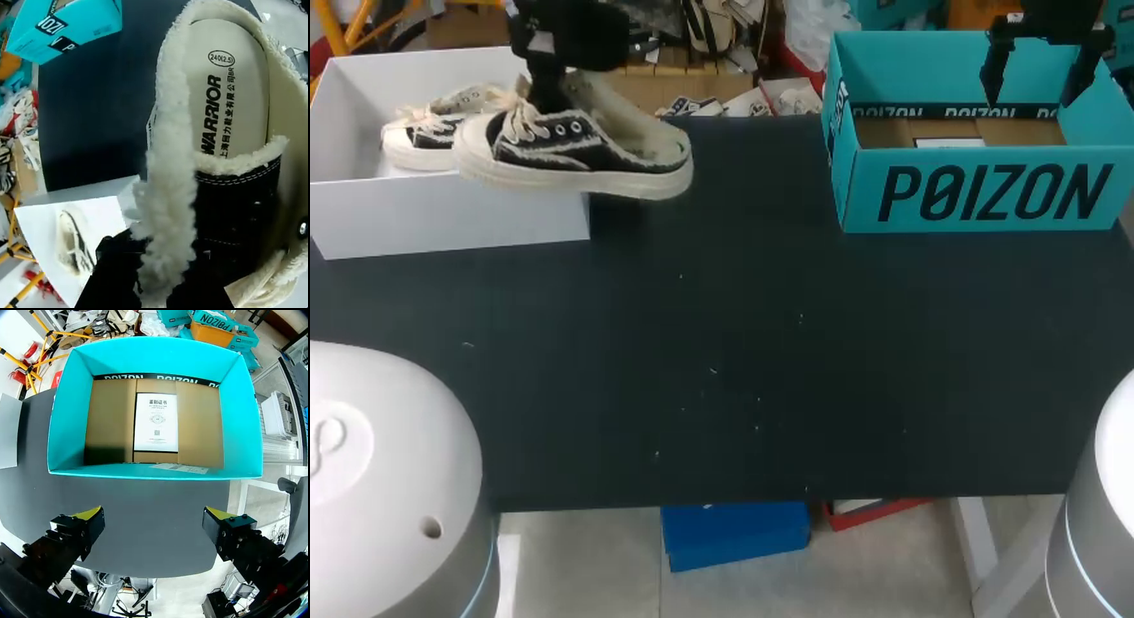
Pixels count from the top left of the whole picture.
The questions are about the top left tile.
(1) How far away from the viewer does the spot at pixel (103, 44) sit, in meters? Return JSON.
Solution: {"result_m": 0.359}
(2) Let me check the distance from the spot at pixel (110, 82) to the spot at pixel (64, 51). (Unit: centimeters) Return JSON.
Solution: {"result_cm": 19.7}
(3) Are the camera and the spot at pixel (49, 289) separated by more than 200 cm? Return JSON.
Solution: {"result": false}
